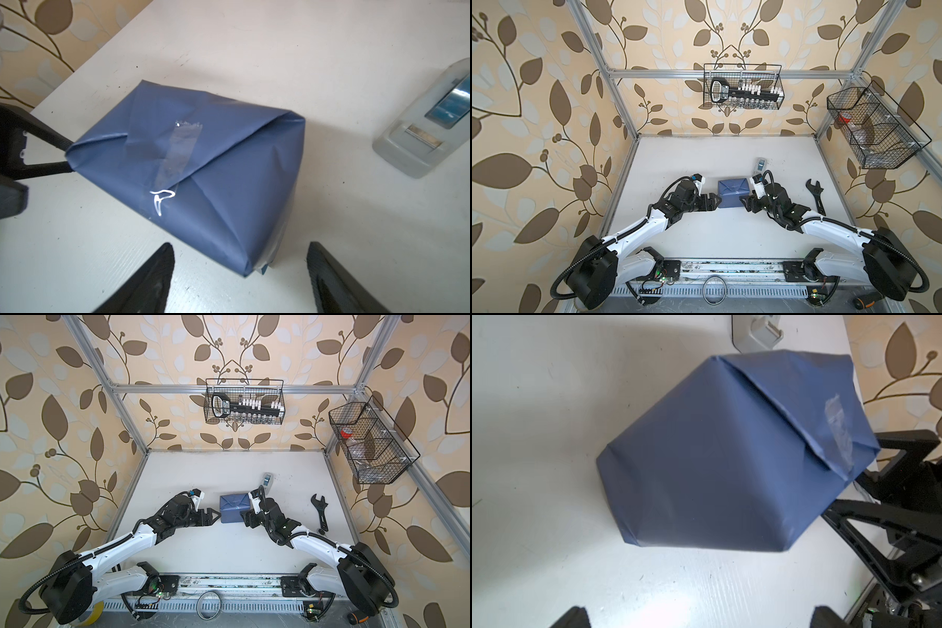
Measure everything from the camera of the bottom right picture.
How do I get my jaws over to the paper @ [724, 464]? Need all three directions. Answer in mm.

10 right, 47 up and 30 forward

